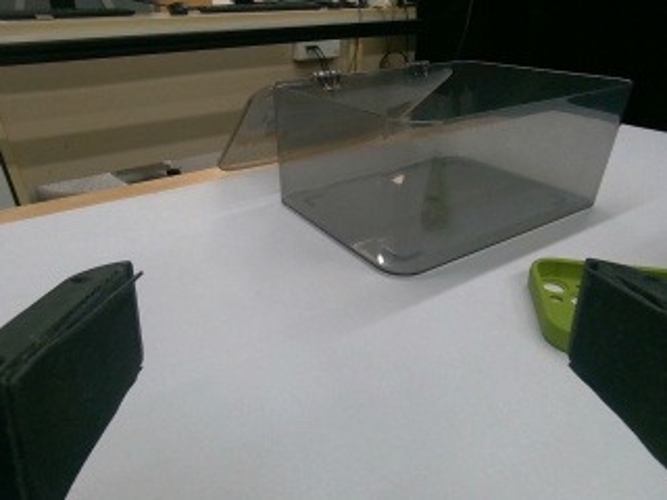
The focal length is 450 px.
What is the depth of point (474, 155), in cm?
26.4
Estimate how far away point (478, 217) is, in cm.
29.2
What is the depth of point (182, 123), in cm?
145.8
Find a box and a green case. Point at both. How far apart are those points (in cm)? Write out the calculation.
Box: pixel (440, 157), depth: about 25.1 cm
Green case: pixel (553, 276), depth: about 27.5 cm
Gap across the image: about 10.2 cm
Depth gap = 27.5 - 25.1 = 2.4 cm
Straight-line distance = sqrt(gap across the image^2 + depth gap^2) = sqrt(10.2^2 + 2.4^2) = 10.5 cm
